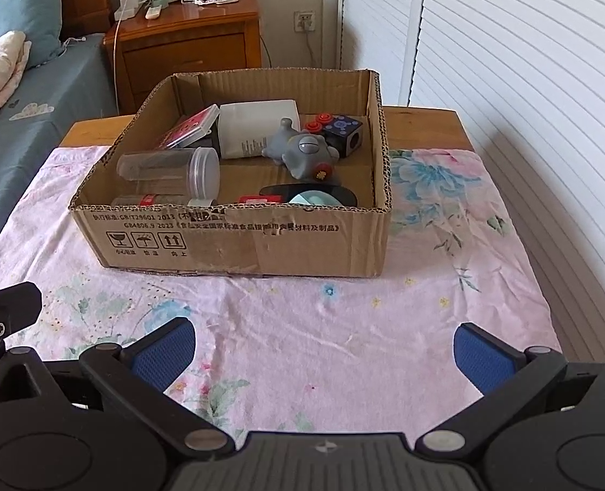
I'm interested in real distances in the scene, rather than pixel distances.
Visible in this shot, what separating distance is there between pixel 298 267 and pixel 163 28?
1012 mm

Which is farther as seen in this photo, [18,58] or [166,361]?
[18,58]

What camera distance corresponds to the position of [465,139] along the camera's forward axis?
1.529 feet

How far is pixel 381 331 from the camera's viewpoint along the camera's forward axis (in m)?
0.293

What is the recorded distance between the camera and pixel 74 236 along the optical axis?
0.370 metres

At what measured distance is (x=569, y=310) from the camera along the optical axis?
43.6 centimetres

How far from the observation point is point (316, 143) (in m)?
0.340

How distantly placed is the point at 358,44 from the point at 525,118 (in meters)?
0.935

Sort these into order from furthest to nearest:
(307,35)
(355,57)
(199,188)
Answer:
(307,35), (355,57), (199,188)

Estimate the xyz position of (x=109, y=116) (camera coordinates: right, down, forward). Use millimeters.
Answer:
(-584, -380, 1070)

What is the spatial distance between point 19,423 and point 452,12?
0.744 metres

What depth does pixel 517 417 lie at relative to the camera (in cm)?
6.1

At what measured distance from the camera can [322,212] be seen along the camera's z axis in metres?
0.269

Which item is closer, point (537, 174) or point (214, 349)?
point (214, 349)

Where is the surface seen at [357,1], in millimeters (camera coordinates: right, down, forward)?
(173, -805, 1148)

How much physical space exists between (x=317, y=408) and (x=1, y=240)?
0.392 metres

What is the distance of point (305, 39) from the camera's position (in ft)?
4.880

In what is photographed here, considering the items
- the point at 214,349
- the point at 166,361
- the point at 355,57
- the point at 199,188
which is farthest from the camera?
the point at 355,57

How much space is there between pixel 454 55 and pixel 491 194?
0.359 m

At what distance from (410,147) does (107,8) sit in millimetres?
1186

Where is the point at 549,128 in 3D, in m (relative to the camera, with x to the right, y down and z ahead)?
(0.308, -0.146, 0.423)

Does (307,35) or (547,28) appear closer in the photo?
(547,28)

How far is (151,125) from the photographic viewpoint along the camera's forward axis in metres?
0.411
